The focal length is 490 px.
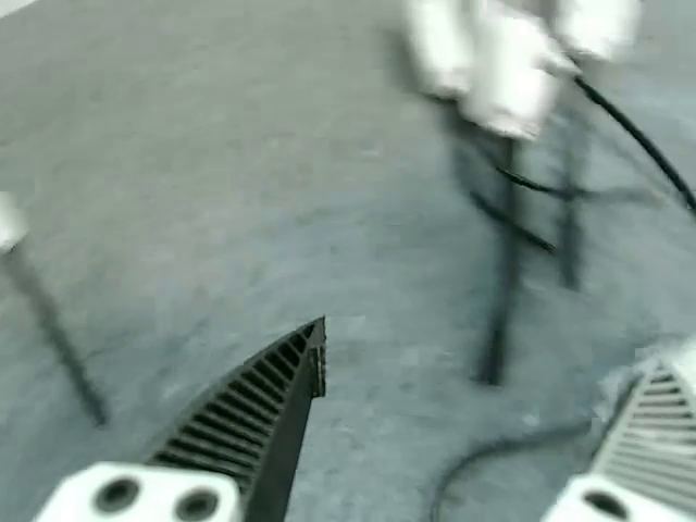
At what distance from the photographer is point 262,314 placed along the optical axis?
261mm

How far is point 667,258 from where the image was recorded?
9.02 inches

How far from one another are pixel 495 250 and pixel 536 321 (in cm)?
4.0

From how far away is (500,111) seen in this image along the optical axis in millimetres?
244

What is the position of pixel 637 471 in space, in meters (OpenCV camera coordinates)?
(0.046, 0.033, 0.078)

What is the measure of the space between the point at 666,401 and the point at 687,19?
0.885ft

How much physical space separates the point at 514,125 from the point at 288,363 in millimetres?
196

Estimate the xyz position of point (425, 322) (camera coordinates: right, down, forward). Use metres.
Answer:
(0.039, 0.030, 0.242)

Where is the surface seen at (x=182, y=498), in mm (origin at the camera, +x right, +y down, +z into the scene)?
(-24, 35, 73)

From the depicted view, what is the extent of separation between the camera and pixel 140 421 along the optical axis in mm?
257

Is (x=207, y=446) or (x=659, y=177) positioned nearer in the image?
(x=207, y=446)

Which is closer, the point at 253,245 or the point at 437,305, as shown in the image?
the point at 437,305

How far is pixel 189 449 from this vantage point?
87 mm

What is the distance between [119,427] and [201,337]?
62 mm

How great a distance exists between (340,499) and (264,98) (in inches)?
9.08

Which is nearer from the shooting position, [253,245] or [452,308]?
[452,308]

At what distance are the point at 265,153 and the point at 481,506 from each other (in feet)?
0.708

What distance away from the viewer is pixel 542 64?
0.258 metres

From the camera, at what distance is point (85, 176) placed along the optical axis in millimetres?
316

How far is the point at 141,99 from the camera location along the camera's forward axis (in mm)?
327

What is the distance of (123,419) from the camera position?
0.259 meters

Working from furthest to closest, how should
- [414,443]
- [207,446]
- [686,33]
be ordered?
[686,33], [414,443], [207,446]

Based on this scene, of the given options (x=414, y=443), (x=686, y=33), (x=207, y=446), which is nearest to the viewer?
(x=207, y=446)
